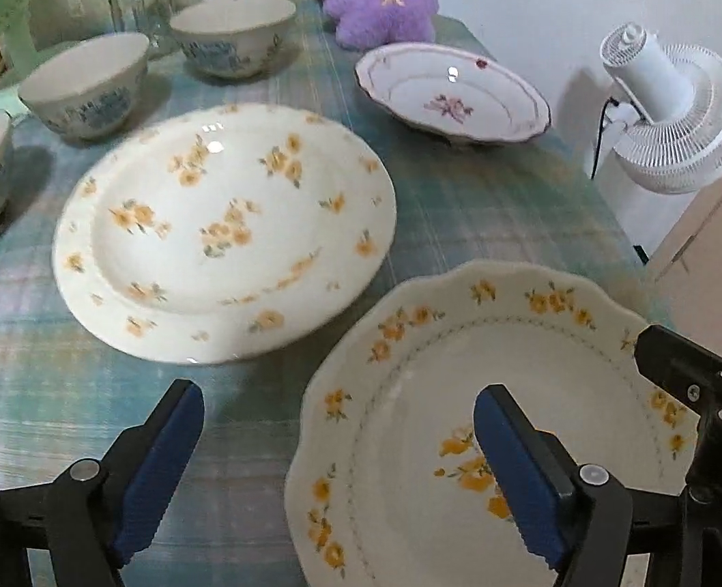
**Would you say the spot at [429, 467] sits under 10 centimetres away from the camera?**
no

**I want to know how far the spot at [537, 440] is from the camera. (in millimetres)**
about 83 millimetres

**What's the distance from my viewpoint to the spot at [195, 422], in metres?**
about 0.104 metres

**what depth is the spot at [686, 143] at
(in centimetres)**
about 45.8 centimetres

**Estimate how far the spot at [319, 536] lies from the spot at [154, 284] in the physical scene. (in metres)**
about 0.159 metres

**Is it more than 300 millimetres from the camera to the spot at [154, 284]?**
no

